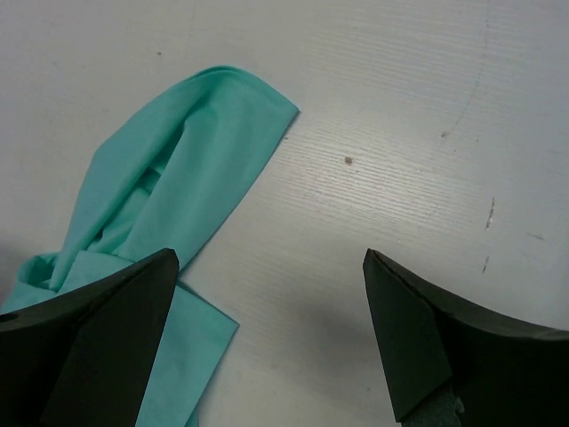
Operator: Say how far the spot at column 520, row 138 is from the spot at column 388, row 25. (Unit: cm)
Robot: approximately 13.2 cm
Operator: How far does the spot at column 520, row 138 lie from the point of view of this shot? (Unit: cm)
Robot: approximately 24.8 cm
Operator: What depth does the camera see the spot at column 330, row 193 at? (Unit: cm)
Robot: approximately 28.3 cm
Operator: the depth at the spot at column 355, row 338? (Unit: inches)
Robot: approximately 10.8 in
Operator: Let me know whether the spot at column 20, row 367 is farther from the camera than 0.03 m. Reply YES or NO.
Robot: YES
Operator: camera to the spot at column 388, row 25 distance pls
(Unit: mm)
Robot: approximately 274 mm
